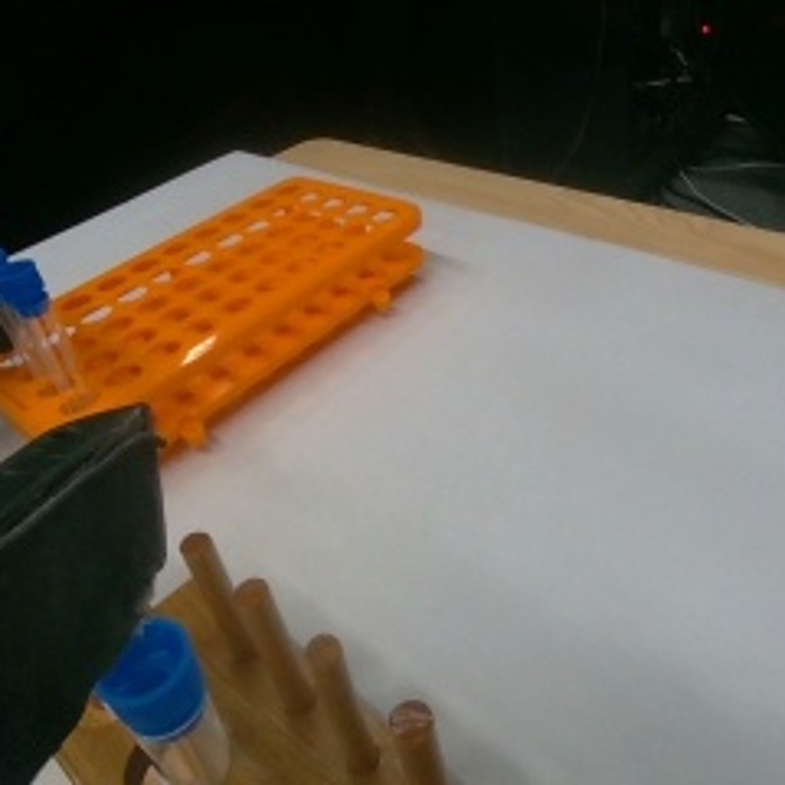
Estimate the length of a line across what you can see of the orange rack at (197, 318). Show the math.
True size ≈ 23.8 cm
Edges: (20, 428), (419, 216)
Apparent size = √((419 - 20)² + (428 - 216)²) = 452 px
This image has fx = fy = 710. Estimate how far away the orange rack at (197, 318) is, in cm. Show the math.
Depth = focal length × true size / apparent size = 710 × 23.8 / 452 = 37.4 cm
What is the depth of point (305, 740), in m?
0.218
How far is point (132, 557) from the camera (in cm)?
8.0
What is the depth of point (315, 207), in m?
0.448
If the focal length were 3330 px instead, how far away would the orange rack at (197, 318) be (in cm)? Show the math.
Depth = focal length × true size / apparent size = 3330 × 23.8 / 452 = 175.3 cm
